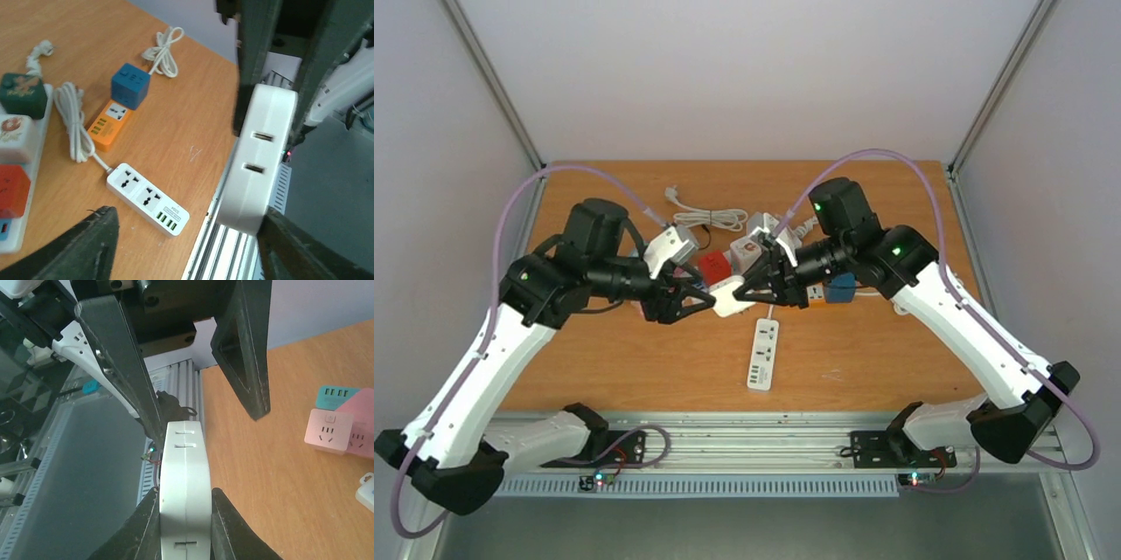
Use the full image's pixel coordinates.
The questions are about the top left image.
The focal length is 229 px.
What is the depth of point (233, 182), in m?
0.088
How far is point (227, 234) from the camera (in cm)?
44.1
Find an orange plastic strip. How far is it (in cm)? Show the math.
Location: (107, 118)
Opposite edges: (96, 117), (118, 132)
Span in pixels = sqrt((118 - 96)^2 + (132 - 117)^2) = 27 px
Physical span: about 5.2 cm
Distance from the camera = focal length * physical span / span in pixels = 229 * 5.2 / 27 = 44.1 cm
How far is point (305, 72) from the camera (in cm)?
9.7
